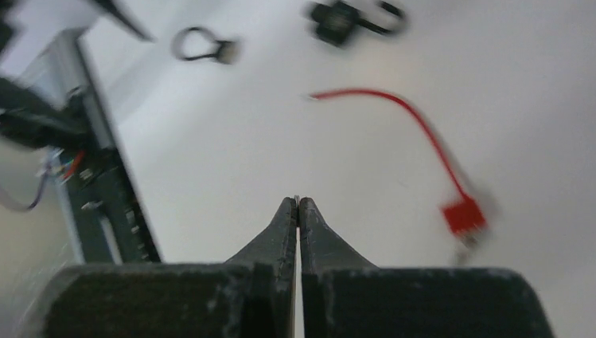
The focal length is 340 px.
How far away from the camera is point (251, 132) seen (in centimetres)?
48.6

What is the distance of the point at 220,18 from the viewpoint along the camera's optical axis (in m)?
0.56

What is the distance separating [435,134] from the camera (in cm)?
38.1

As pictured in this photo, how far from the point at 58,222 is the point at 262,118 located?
437mm

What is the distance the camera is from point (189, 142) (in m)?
0.53

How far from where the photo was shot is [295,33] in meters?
0.49

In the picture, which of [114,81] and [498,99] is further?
[114,81]

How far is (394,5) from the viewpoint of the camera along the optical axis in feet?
1.43

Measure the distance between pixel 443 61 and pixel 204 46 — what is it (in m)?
0.38

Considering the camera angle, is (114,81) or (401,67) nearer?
(401,67)

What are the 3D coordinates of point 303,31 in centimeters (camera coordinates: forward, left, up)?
(48.8, -0.8, 19.7)

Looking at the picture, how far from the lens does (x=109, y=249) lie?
54.4 cm

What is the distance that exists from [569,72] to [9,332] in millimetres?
905

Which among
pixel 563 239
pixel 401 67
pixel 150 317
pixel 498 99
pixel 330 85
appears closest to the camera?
pixel 150 317

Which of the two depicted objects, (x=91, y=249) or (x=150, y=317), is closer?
(x=150, y=317)

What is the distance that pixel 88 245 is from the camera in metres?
0.56

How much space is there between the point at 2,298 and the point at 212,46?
60.0 cm

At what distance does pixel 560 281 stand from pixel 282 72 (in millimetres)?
396

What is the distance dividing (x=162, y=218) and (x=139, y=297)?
0.53 meters

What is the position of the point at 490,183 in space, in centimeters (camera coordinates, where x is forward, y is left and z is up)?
(34.7, -19.6, -1.5)

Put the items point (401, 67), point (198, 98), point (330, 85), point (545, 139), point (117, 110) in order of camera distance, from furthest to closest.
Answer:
1. point (117, 110)
2. point (198, 98)
3. point (330, 85)
4. point (401, 67)
5. point (545, 139)

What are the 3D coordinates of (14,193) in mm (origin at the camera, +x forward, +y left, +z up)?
(696, 579, -49)

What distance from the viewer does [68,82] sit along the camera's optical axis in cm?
70.2
